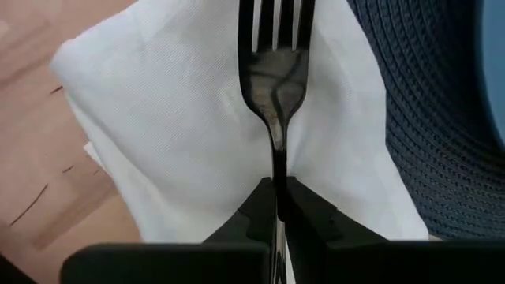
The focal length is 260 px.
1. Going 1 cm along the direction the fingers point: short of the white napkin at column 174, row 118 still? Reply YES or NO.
YES
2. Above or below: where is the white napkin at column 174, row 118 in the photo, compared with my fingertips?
above
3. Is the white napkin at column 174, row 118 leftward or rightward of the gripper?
left
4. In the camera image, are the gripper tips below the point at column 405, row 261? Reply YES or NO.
NO
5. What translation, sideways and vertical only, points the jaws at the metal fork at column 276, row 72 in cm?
0 cm left / 5 cm up
